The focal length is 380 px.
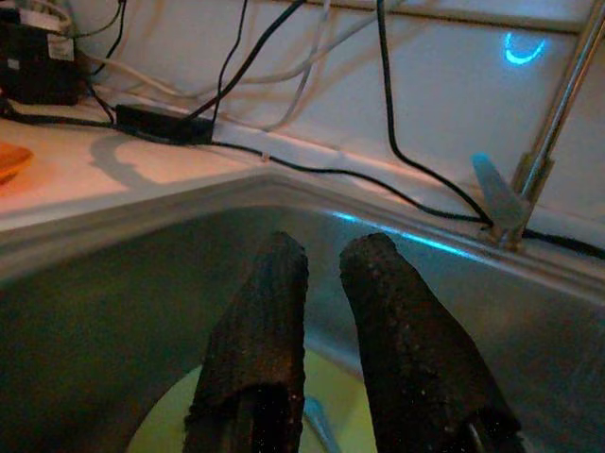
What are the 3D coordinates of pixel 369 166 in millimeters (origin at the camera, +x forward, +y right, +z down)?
(454, 80, -68)

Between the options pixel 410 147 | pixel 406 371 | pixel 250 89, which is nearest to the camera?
pixel 406 371

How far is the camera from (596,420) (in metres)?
0.316

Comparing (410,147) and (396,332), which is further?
(410,147)

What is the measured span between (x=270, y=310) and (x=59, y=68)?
2.265 ft

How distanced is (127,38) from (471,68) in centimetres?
50.2

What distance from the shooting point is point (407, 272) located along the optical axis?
7.9 centimetres

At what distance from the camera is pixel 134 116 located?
1.751ft

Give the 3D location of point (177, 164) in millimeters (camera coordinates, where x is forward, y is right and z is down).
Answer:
(424, -141, -66)

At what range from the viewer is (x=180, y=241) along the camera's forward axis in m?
0.301

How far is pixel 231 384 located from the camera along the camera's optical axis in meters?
0.058

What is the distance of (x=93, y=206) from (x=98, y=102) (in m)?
0.407

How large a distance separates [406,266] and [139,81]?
0.619m

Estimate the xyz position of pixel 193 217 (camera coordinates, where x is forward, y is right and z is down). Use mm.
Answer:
(312, -90, -5)

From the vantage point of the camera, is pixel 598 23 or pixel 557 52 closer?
pixel 598 23

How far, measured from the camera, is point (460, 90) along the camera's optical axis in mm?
385

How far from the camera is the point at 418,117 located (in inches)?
16.18

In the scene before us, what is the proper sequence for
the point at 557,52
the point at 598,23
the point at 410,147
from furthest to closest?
the point at 410,147, the point at 557,52, the point at 598,23

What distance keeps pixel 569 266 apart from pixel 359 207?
0.661 ft

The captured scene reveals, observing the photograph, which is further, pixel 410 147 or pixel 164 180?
pixel 410 147

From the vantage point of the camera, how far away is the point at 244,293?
0.075 meters

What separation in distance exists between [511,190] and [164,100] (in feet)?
1.597

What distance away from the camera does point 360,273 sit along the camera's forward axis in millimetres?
86
